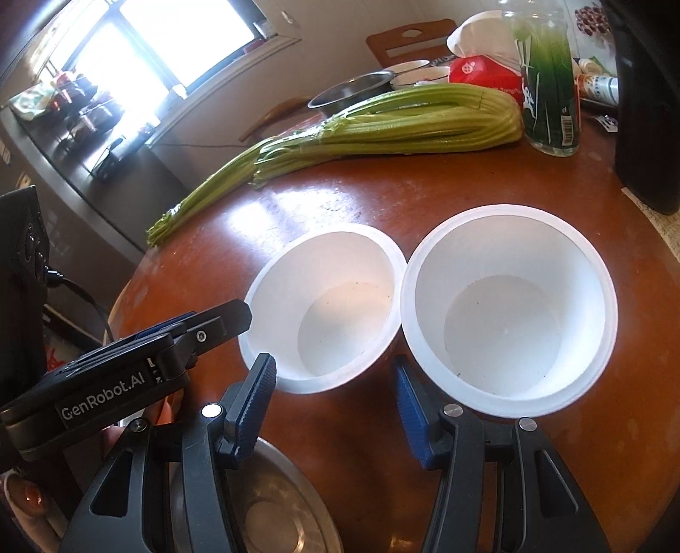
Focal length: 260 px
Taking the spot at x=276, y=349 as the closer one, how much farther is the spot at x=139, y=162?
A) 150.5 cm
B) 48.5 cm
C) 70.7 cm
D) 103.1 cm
C
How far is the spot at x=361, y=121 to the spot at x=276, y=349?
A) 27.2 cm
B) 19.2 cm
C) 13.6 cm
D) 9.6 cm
A
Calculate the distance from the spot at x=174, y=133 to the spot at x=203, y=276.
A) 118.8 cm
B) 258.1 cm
A
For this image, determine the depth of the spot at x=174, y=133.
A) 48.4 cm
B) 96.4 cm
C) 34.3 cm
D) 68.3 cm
B
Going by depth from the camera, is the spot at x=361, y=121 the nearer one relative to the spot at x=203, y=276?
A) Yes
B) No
A
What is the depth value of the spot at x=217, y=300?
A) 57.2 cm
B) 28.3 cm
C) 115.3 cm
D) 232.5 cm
B
